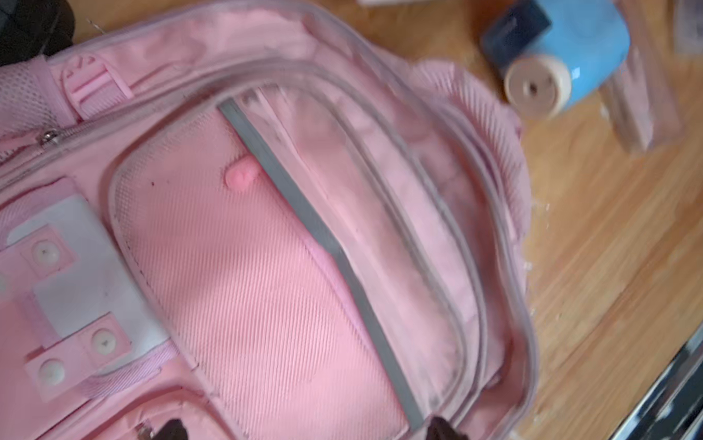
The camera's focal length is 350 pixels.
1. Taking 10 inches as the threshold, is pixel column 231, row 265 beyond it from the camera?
no
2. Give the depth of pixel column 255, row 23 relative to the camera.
Pixel column 255, row 23 appears at a camera distance of 8.5 inches.
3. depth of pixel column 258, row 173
Relative to the camera, pixel column 258, row 173 sits at a depth of 7.7 inches.
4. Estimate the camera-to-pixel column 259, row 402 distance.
In camera coordinates, pixel column 259, row 402 has a depth of 7.7 inches.
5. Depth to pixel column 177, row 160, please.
Relative to the camera, pixel column 177, row 160 sits at a depth of 7.7 inches.
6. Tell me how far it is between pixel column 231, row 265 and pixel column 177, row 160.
Pixel column 177, row 160 lies at a distance from pixel column 231, row 265 of about 2.6 inches.
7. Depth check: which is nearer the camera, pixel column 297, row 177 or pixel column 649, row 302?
Checking pixel column 297, row 177 against pixel column 649, row 302, the one with less depth is pixel column 297, row 177.
